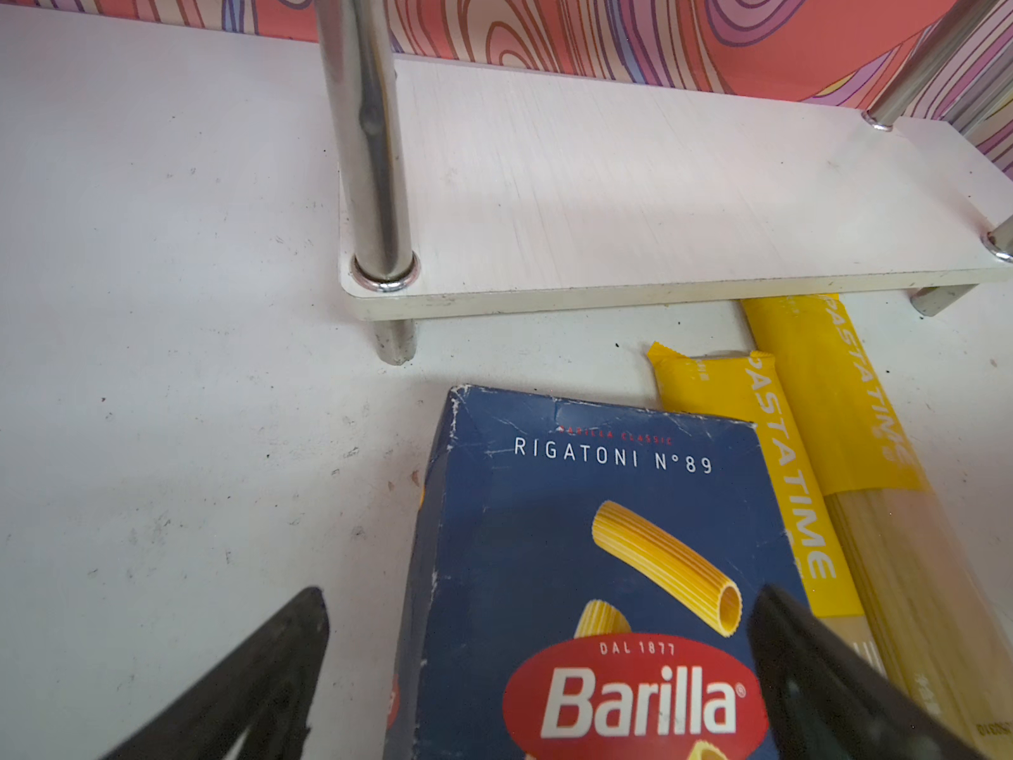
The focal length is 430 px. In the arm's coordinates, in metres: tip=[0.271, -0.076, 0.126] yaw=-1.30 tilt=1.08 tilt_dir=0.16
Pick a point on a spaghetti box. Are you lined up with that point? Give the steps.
Spaghetti box: pixel (602, 542)
Spot straight below the gripper: (500, 638)
Error right in the image: about 0.037 m
Error up in the image: about 0.029 m
Image right, in the arm's axes = (cos(yaw), sin(yaw)) = (cos(-1.30), sin(-1.30)) = (0.267, -0.964)
Image up, in the arm's axes = (-sin(yaw), cos(yaw)) = (0.964, 0.267)
Move = error right * image right + error up * image up = 0.037 * (0.267, -0.964) + 0.029 * (0.964, 0.267) = (0.038, -0.028) m
Goal = tip + move = (0.271, -0.076) + (0.038, -0.028) = (0.309, -0.104) m
Distance to move = sqrt(0.038^2 + (-0.028)^2) = 0.047 m
Lined up (within 0.02 m)? 0.047 >= 0.02, so no
